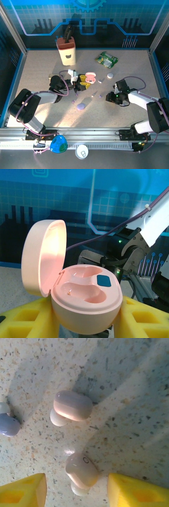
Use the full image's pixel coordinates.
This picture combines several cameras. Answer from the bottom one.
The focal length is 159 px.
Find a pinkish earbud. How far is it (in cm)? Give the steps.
Pixel: (70, 407)
Opposite edges: (53, 405), (90, 414)
Span in pixels = √((90 - 53)² + (414 - 405)²) = 38 px
Real span ≈ 2.0 cm
Distance from the camera = focal length × real span / span in pixels = 159 × 2.0 / 38 = 8.4 cm
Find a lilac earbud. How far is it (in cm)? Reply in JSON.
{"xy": [5, 424], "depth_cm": 11.0}
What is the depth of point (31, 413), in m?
0.111
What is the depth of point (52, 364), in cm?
9.3
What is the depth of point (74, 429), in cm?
9.7
